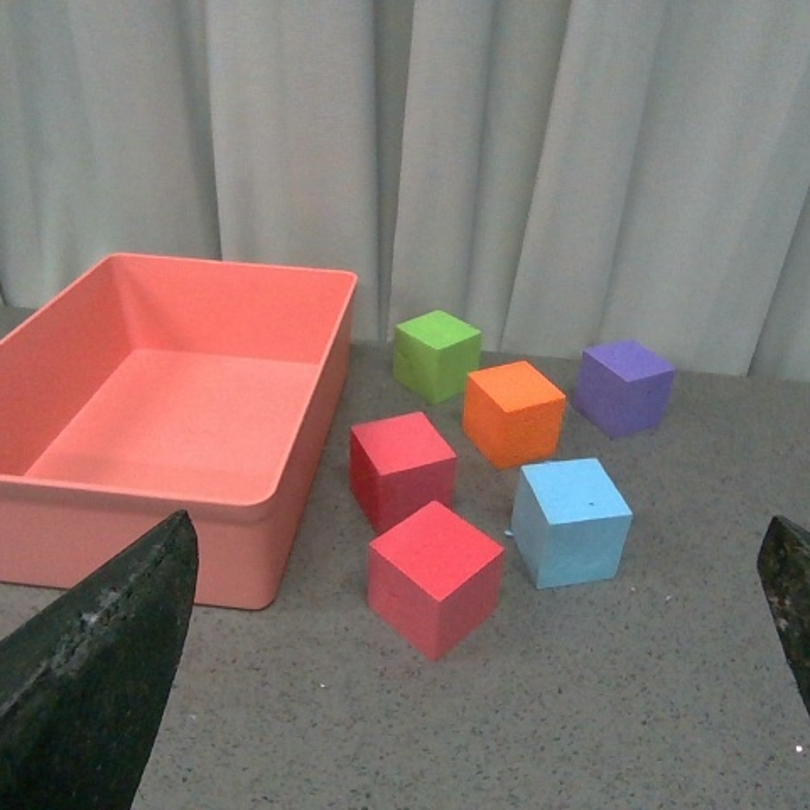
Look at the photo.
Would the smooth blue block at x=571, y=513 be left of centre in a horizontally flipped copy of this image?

yes

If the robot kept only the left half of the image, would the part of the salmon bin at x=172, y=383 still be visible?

yes

